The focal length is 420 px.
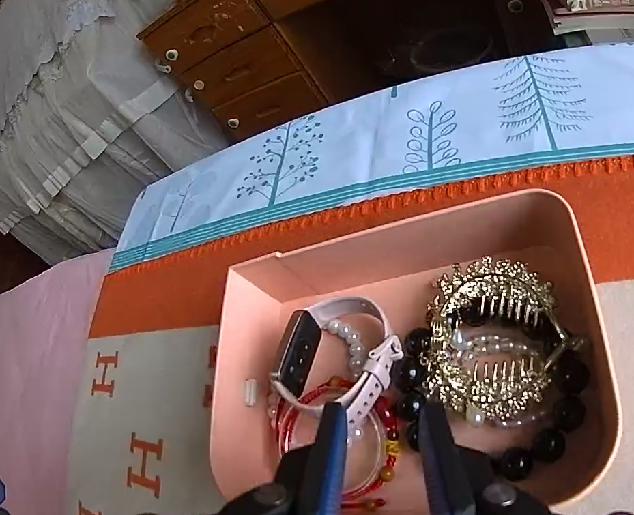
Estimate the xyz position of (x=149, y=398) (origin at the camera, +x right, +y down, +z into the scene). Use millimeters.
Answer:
(-135, 106, 297)

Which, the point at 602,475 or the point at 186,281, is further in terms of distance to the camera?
the point at 186,281

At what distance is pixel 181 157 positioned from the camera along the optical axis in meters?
1.23

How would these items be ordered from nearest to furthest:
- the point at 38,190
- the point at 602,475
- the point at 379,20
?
the point at 602,475 → the point at 379,20 → the point at 38,190

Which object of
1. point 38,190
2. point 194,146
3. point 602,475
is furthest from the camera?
point 38,190

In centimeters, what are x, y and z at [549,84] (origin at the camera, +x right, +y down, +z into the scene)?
(15.7, -12.9, 24.4)

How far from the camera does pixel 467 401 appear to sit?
163 millimetres

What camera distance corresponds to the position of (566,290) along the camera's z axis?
6.24 inches

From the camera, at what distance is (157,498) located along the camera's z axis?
0.810 feet

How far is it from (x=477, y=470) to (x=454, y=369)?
0.10 metres

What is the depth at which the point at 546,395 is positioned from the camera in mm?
146

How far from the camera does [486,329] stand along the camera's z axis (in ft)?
0.60

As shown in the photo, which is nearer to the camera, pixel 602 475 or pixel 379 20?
pixel 602 475

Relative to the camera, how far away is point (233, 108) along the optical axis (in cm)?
115.6

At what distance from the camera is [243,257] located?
0.31 m

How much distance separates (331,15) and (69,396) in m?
1.11

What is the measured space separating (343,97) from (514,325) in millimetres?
1082

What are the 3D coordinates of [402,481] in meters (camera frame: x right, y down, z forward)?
(0.038, 0.103, 0.170)

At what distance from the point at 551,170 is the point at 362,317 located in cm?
13.7

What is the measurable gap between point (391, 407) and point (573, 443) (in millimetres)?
85

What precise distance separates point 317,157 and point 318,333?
0.16 m

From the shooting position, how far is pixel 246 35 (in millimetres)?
921

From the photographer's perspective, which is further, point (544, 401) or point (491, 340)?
point (491, 340)
